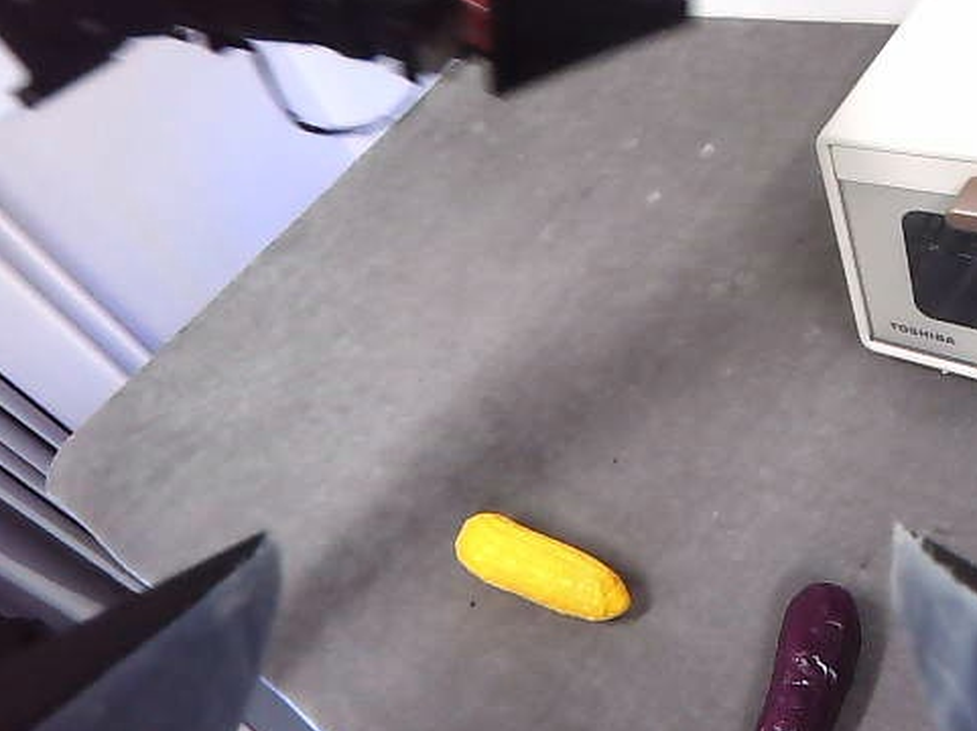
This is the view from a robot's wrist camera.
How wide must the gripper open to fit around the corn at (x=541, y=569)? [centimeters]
4 centimeters
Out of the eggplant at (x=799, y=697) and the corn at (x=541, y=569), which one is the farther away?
the corn
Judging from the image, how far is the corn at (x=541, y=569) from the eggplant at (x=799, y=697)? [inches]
7 inches
